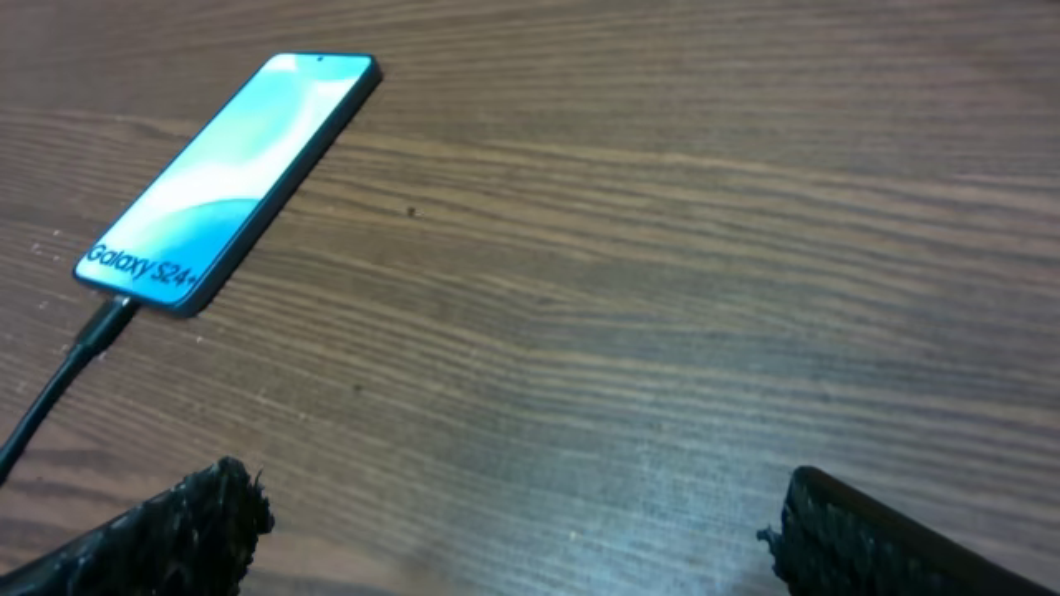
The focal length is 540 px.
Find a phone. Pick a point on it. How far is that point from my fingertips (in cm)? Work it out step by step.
Where the fingertips would meet: pixel (525, 493), depth ≈ 9.5 cm
Phone: pixel (168, 254), depth ≈ 22.2 cm
Ahead = object depth - fingertip depth = 22.2 - 9.5 = 12.7 cm
Right of the fingertips ≈ -14.9 cm
Down from the fingertips ≈ -5.2 cm
Distance = sqrt(ahead^2 + right^2 + down^2) = sqrt(12.7^2 + (-14.9)^2 + (-5.2)^2) = 20.3 cm
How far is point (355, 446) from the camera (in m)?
0.165
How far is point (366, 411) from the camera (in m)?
0.171
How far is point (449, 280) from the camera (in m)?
0.193
